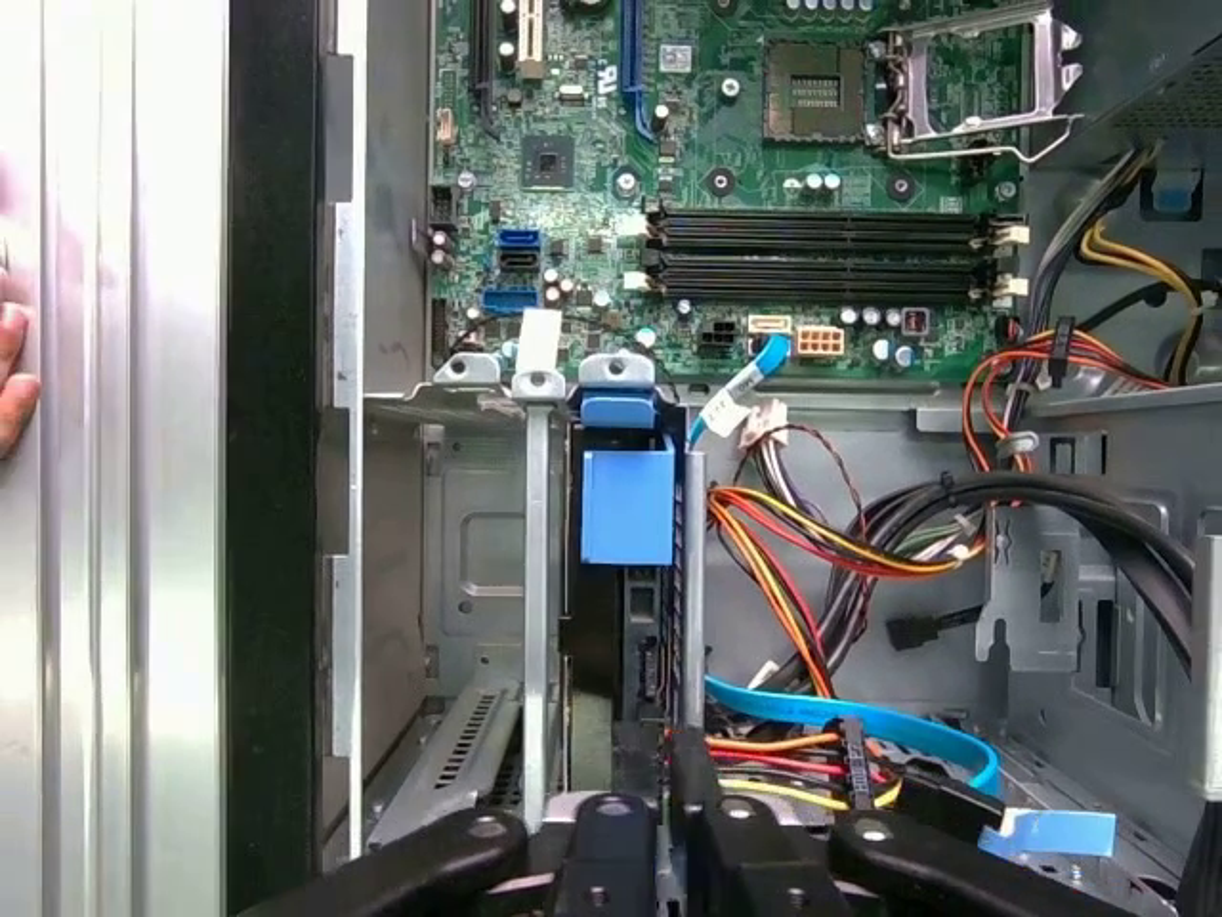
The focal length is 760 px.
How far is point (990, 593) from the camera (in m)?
0.28
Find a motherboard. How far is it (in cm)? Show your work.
Pixel: (663, 170)
Opposite edges: (430, 191), (1020, 191)
Size in pixels = 1020 − 430 = 590 px
Actual size ≈ 24.5 cm
Depth = focal length × actual size ÷ size in pixels = 760 × 24.5 ÷ 590 = 31.6 cm
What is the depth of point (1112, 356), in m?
0.28
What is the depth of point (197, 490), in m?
0.34
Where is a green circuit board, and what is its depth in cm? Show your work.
Pixel: (537, 161)
Opposite edges: (434, 191), (1020, 191)
Size in pixels = 1020 − 434 = 586 px
Actual size ≈ 24.4 cm
Depth = focal length × actual size ÷ size in pixels = 760 × 24.4 ÷ 586 = 31.6 cm
